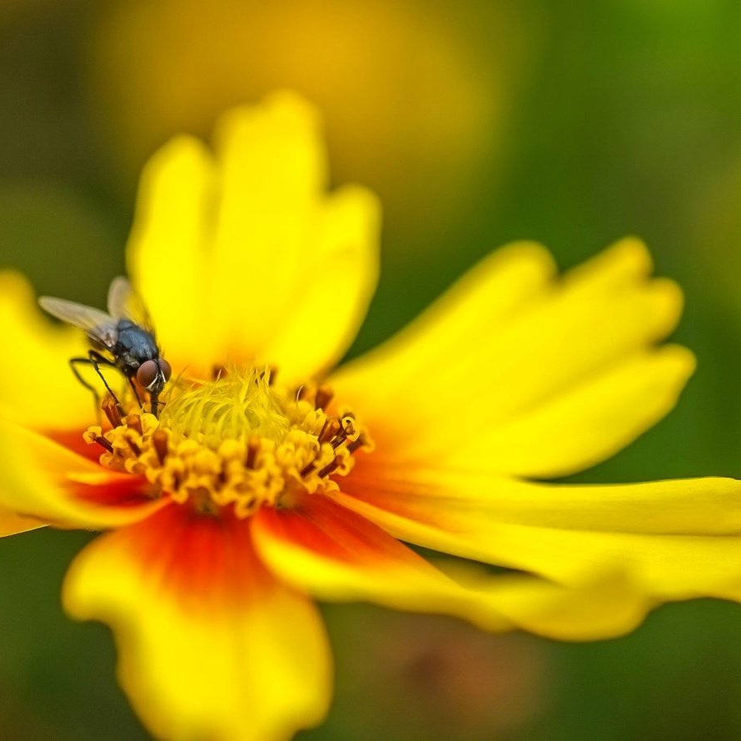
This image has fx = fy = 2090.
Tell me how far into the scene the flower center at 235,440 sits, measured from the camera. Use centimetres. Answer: 8.0 cm
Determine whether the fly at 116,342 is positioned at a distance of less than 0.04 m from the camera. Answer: no
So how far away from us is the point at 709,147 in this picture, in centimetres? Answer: 11.7 cm
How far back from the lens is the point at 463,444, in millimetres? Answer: 85 mm
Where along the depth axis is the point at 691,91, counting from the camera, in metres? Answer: 0.117 m
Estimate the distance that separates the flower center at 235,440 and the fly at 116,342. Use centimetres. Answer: 0.9 cm
